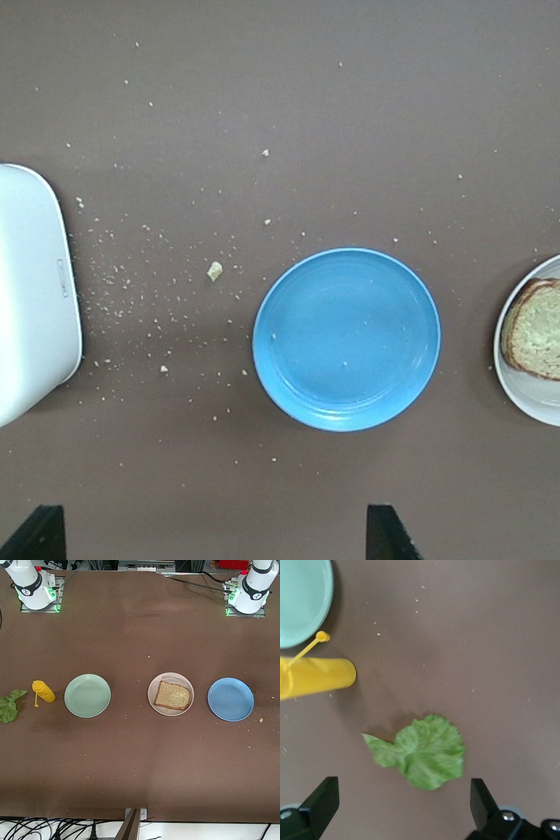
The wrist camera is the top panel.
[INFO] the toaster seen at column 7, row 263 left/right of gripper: Left
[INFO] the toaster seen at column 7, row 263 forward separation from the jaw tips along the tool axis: 9.2 in
